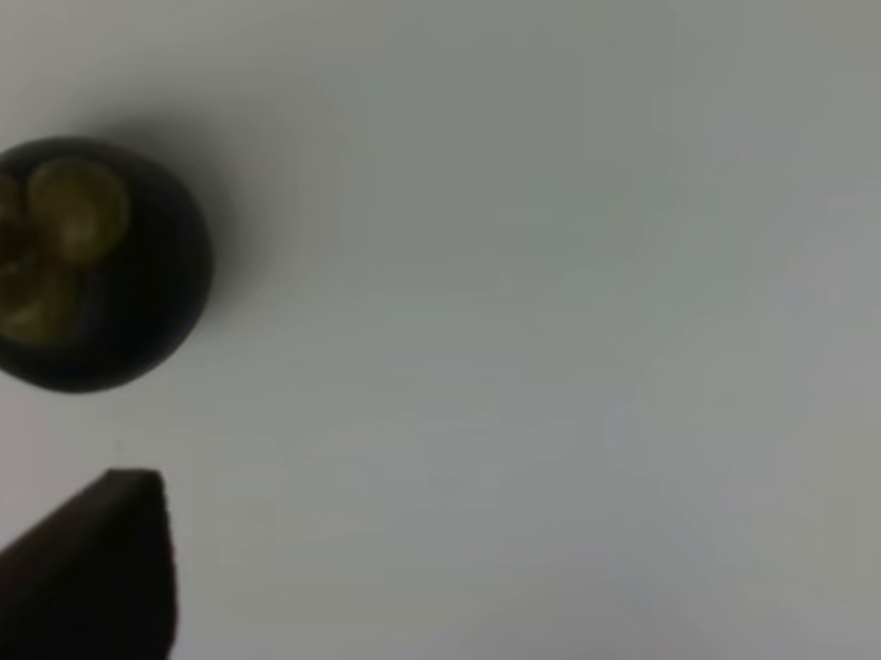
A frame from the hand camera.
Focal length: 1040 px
(1) Is the mangosteen at <71, 261> positioned to the left or right of the gripper in this frame?
Solution: left
(2) how far ahead of the gripper tips is the mangosteen at <71, 261> along its axis
Solution: roughly 120 millimeters
